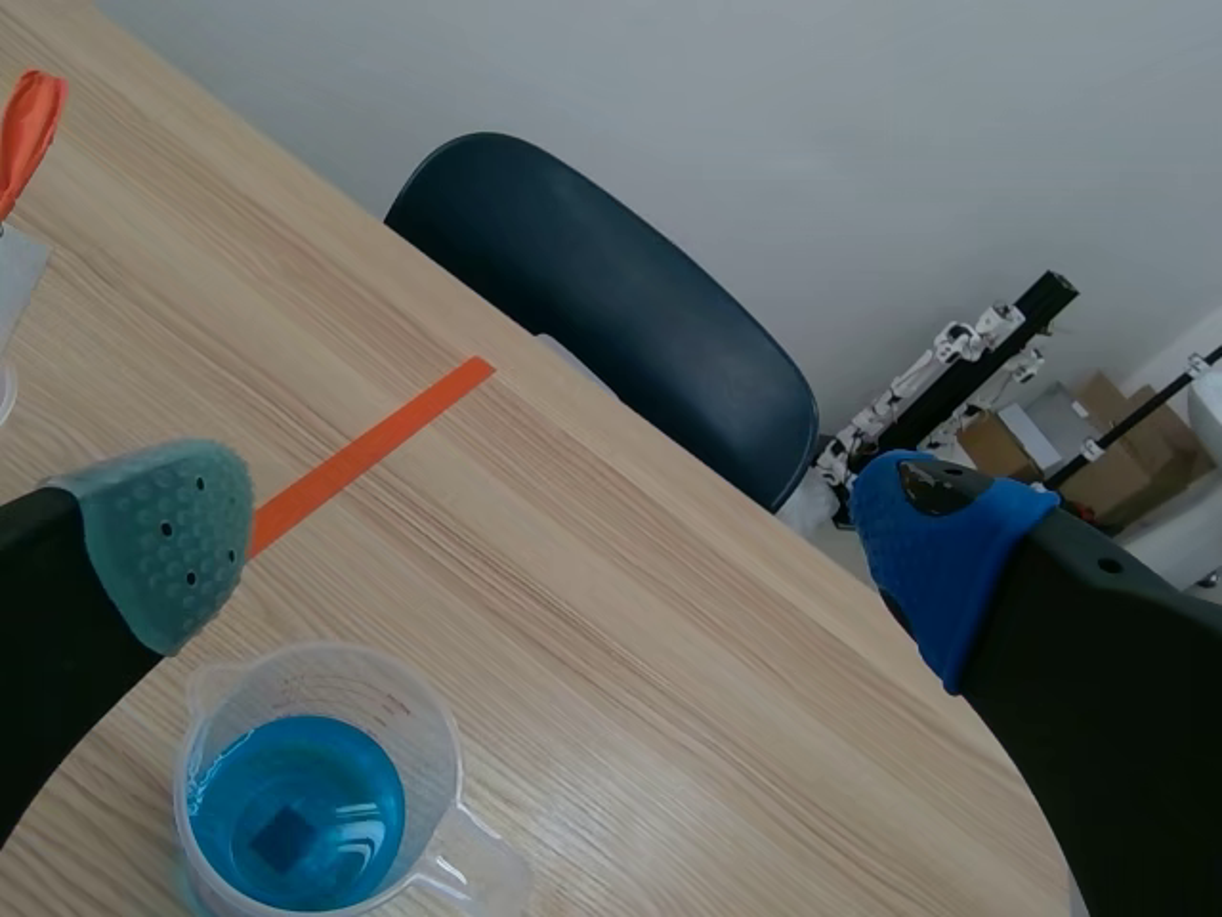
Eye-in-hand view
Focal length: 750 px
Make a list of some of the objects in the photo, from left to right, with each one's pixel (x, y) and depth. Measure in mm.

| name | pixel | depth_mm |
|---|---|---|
| orange ribbon | [33, 109] | 275 |
| blue liquid | [298, 812] | 303 |
| orange strip | [300, 499] | 410 |
| clear plastic measuring cup | [443, 847] | 331 |
| dark blue chair | [518, 226] | 663 |
| cardboard box | [995, 451] | 2049 |
| cardboard box | [1159, 457] | 1985 |

